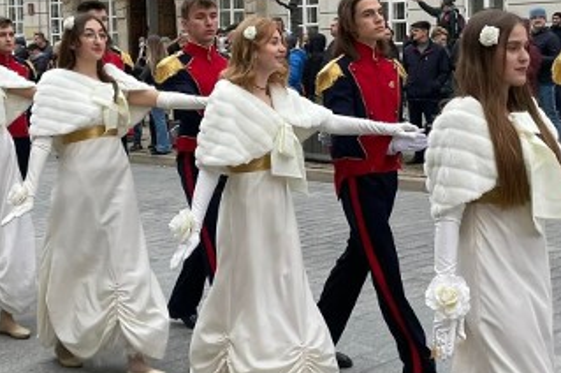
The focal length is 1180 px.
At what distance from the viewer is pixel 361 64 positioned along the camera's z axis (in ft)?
20.3

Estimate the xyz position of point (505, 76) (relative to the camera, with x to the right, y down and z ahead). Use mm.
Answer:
(826, -405, 4458)

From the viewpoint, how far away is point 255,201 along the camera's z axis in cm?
549

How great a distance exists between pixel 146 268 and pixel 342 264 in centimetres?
108

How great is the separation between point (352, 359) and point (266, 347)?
148 cm

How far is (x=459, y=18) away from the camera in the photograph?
19332 mm

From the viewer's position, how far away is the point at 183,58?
7580 mm

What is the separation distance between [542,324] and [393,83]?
2258mm

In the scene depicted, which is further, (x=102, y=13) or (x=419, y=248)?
(x=419, y=248)

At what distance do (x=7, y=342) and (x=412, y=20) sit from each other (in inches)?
774

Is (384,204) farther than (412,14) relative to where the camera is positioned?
No

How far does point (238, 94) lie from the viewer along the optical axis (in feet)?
18.2

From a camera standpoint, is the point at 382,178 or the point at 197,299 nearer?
the point at 382,178

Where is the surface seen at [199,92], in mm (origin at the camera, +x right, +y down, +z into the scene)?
(-517, -602, 7561)

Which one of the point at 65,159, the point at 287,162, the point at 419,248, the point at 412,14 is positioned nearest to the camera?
the point at 287,162

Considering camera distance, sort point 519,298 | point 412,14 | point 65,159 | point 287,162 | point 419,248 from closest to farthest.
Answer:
point 519,298 < point 287,162 < point 65,159 < point 419,248 < point 412,14

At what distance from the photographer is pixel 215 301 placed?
5.57 m

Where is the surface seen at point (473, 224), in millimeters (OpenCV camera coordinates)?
(706, 139, 4410)

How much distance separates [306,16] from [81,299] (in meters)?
22.6

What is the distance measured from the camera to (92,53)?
260 inches

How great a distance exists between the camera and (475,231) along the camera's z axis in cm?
439

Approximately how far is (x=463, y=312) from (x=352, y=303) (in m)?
2.21

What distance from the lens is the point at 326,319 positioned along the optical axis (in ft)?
20.8
